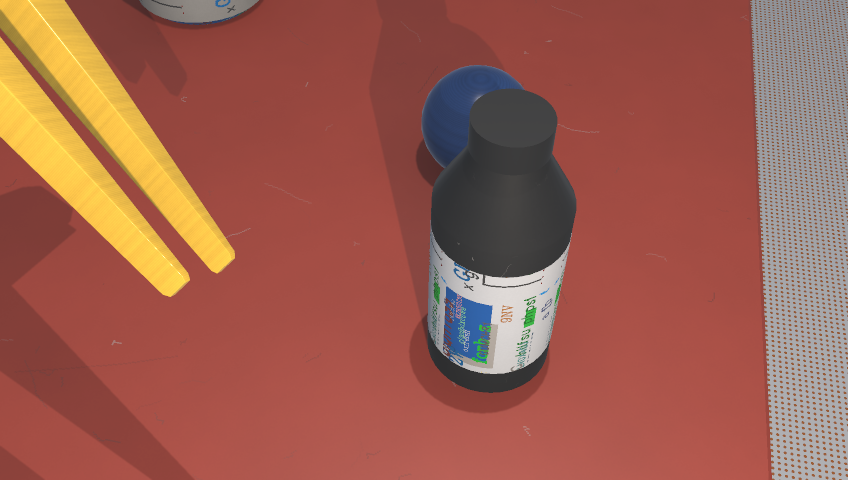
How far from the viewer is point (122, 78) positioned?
1.761 ft

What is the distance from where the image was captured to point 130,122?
291 millimetres

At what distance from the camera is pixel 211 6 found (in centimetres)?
55.5

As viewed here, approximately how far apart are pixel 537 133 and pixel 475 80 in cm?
14.2

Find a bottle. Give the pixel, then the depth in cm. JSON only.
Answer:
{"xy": [499, 245], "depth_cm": 33.4}

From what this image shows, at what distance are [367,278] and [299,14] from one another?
21.2cm

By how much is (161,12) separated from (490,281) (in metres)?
0.32

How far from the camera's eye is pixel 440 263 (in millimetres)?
359

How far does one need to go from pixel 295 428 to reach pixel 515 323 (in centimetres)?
10.3

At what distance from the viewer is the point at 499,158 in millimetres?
317

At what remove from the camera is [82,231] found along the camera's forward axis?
18.15 inches

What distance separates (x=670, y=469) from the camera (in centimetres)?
38.2

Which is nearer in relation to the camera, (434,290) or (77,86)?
(77,86)

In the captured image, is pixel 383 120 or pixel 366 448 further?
pixel 383 120

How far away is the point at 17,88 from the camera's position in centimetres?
25.8

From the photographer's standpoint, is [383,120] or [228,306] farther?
[383,120]

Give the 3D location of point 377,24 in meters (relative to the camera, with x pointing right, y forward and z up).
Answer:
(-0.028, 0.573, 0.131)

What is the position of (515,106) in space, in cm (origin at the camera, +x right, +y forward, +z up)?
(3.2, 32.5, 4.6)
